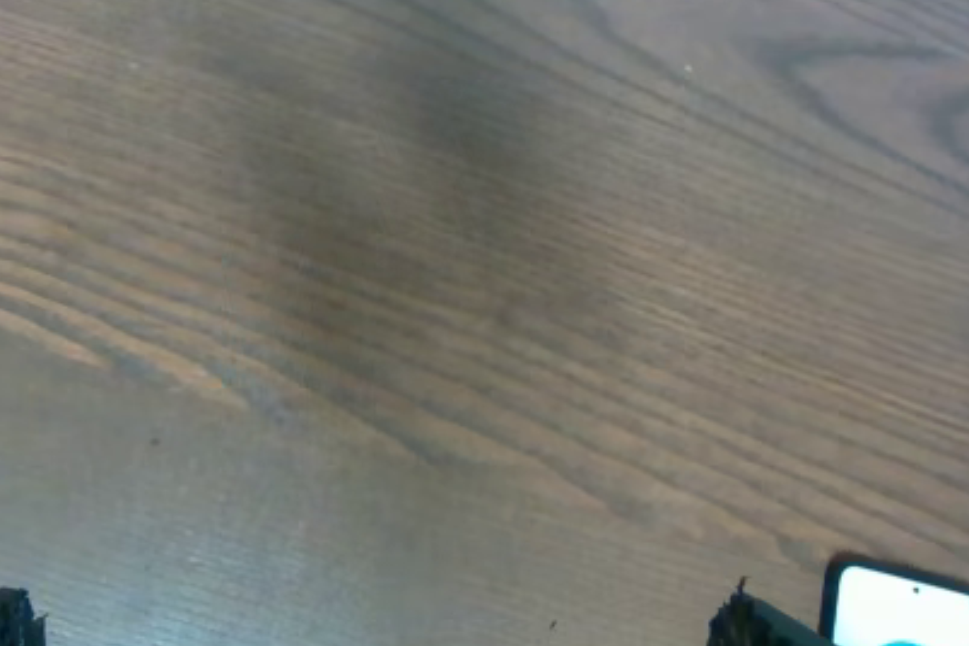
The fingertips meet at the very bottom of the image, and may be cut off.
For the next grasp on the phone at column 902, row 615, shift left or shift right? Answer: Right!
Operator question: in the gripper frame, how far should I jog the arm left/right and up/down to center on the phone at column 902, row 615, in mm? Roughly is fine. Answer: Shift 229 mm to the right and 178 mm down.
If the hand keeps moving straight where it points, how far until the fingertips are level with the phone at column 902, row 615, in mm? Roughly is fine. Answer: 186 mm in the pointing direction.
